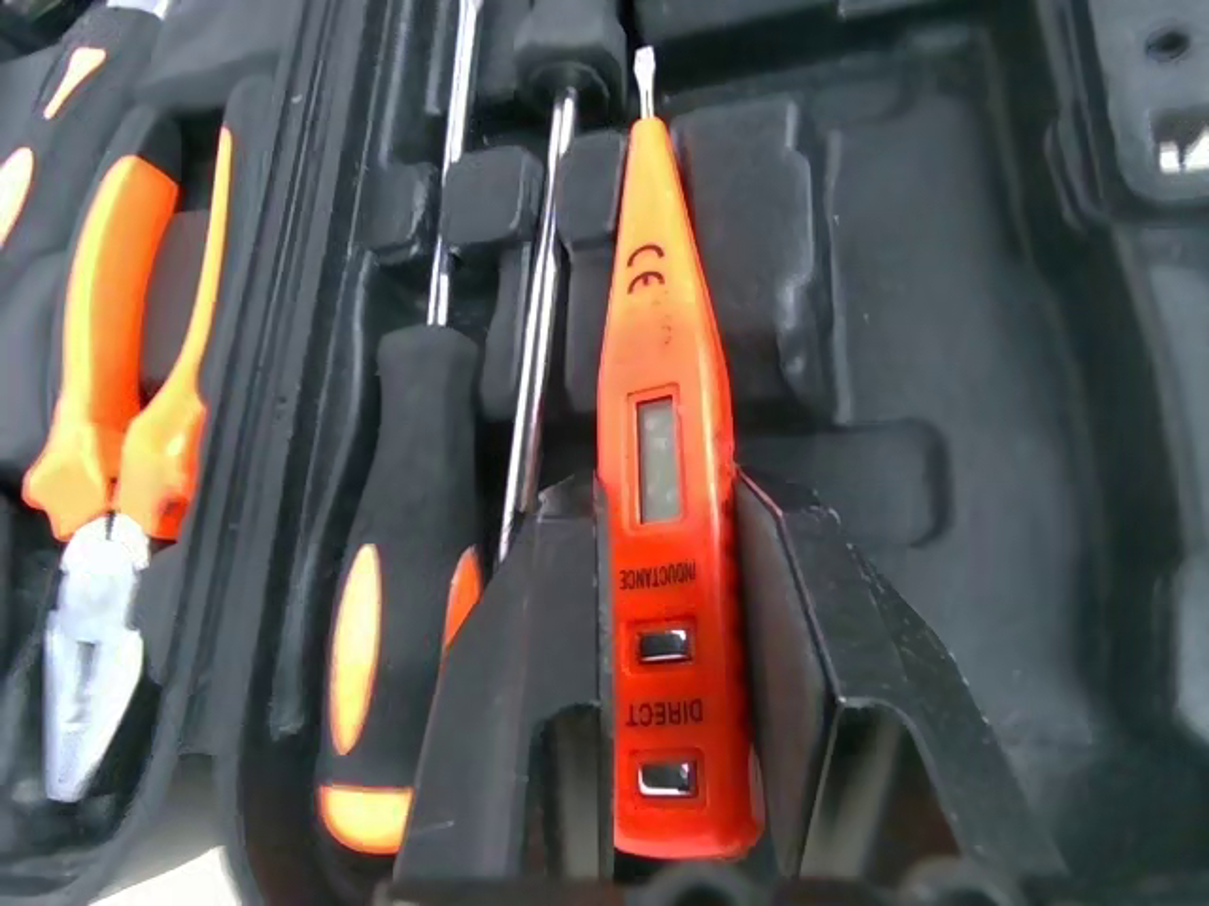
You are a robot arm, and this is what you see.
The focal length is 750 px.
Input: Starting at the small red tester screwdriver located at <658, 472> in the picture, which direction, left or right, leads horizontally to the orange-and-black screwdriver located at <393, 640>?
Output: left
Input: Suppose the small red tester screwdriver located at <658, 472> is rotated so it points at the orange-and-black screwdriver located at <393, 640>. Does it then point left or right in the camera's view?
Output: left
